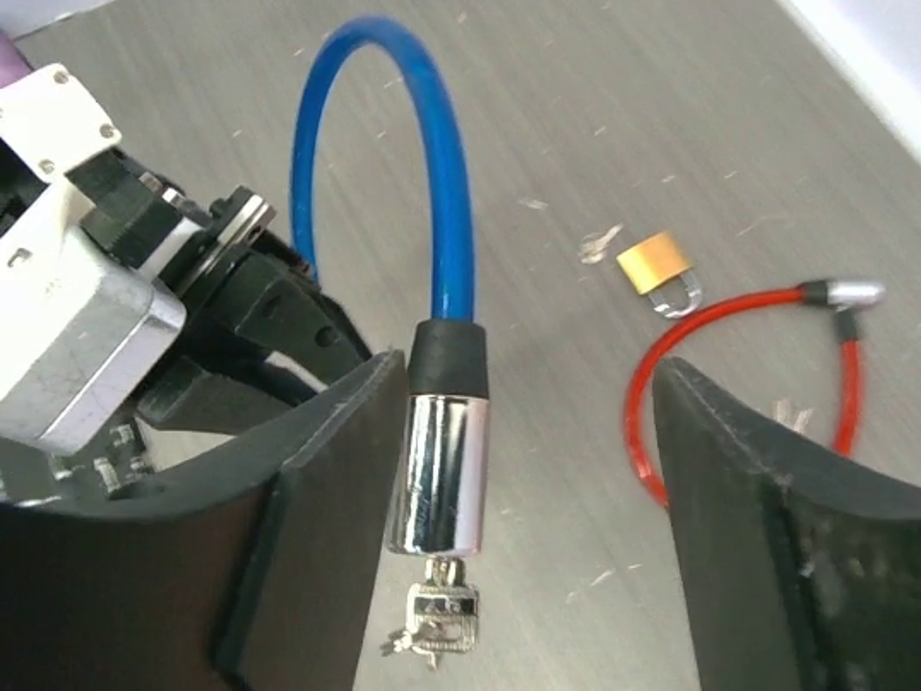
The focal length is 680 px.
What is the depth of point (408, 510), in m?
0.166
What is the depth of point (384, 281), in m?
0.581
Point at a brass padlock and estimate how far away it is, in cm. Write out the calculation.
Pixel: (656, 262)
Edge pixels: (641, 243), (688, 313)
Size in pixels = √((688 − 641)² + (313 − 243)²) = 84 px
Real size ≈ 7.0 cm
Distance = focal length × real size / size in pixels = 680 × 7.0 / 84 = 56.7 cm
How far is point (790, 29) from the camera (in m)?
0.659
